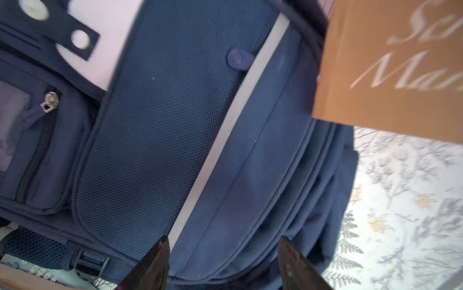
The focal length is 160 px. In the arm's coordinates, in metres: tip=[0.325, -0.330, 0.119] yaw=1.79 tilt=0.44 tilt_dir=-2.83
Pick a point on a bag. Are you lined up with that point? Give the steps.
Bag: pixel (205, 159)
Spot straight below the gripper: (225, 217)
Offset right in the image ≈ -0.016 m
Offset up in the image ≈ 0.044 m
Image right, in the arm's axes = (cos(yaw), sin(yaw)) = (cos(1.79), sin(1.79)) = (-0.217, 0.976)
Image up, in the arm's axes = (-sin(yaw), cos(yaw)) = (-0.976, -0.217)
Move = offset right × image right + offset up × image up = -0.016 × (-0.217, 0.976) + 0.044 × (-0.976, -0.217) = (-0.039, -0.025) m
Goal = tip + move = (0.325, -0.330) + (-0.039, -0.025) = (0.286, -0.355) m
Distance to move = √((-0.039)² + (-0.025)²) = 0.046 m
Lined up (within 0.02 m)? 0.046 ≥ 0.02, so no
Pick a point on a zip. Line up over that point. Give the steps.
Zip: pixel (44, 111)
Spot straight below the gripper: (225, 217)
Offset right in the image ≈ -0.160 m
Offset up in the image ≈ 0.083 m
Image right, in the arm's axes = (cos(yaw), sin(yaw)) = (cos(1.79), sin(1.79)) = (-0.217, 0.976)
Image up, in the arm's axes = (-sin(yaw), cos(yaw)) = (-0.976, -0.217)
Move = offset right × image right + offset up × image up = -0.160 × (-0.217, 0.976) + 0.083 × (-0.976, -0.217) = (-0.046, -0.174) m
Goal = tip + move = (0.325, -0.330) + (-0.046, -0.174) = (0.279, -0.504) m
Distance to move = √((-0.046)² + (-0.174)²) = 0.180 m
Lined up before moving (within 0.02 m)? 0.180 ≥ 0.02, so no
